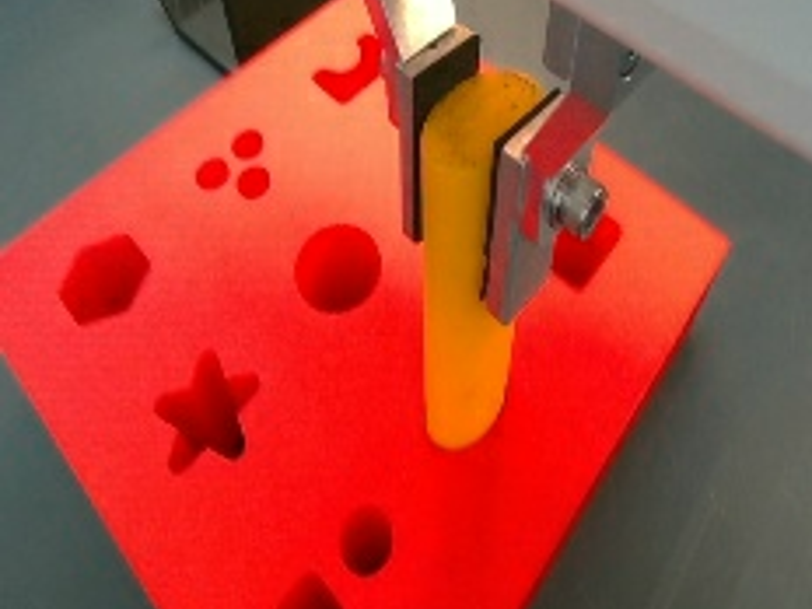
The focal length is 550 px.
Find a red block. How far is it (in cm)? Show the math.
Pixel: (243, 418)
Endpoints: (38, 224), (560, 545)
Apparent span = sqrt((560 - 38)**2 + (545 - 224)**2) = 613 px
True span ~ 23.5 cm
Depth = focal length * true span / apparent span = 550 * 23.5 / 613 = 21.1 cm
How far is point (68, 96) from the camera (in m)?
0.348
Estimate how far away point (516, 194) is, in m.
0.117
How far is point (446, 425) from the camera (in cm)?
18.3
